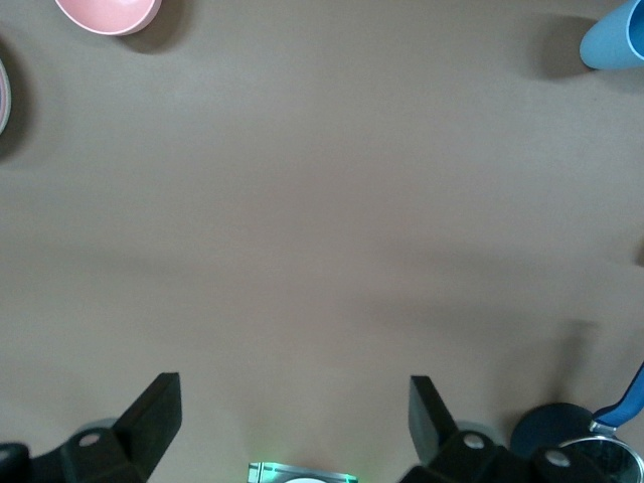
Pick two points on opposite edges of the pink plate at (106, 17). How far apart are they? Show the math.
Real size ≈ 10.2 cm
Opposite edges: (69, 17), (153, 17)
Size in pixels = 153 - 69 = 84 px
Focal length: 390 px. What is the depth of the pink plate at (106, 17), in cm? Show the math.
Distance from the camera = focal length × real size / size in pixels = 390 × 10.2 / 84 = 47.4 cm
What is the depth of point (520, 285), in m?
0.591
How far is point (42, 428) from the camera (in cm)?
68.6
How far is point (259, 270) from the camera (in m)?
0.598
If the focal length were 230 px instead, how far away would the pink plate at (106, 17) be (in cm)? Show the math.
Distance from the camera = focal length × real size / size in pixels = 230 × 10.2 / 84 = 27.9 cm
